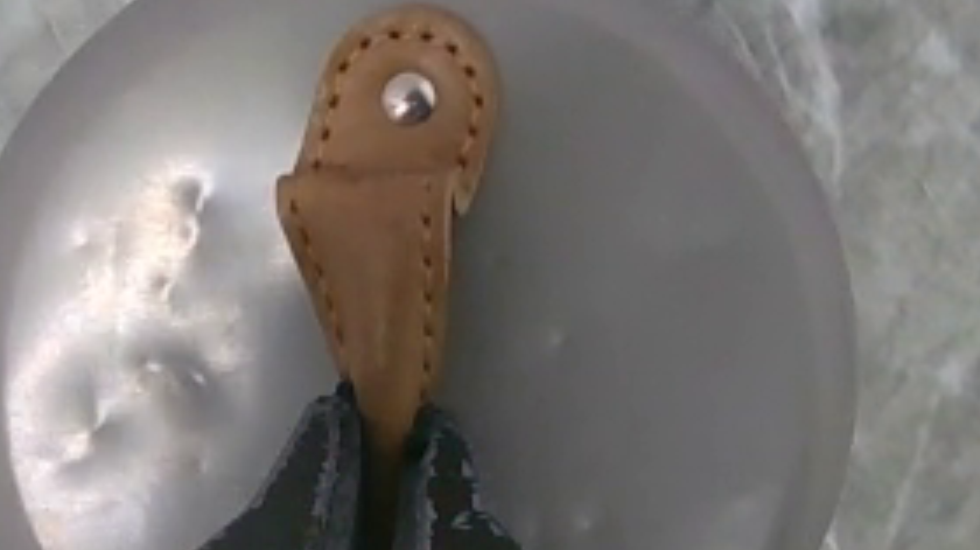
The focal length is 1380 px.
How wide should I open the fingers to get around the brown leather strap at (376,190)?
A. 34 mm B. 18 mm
B
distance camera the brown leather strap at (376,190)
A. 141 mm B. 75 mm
A
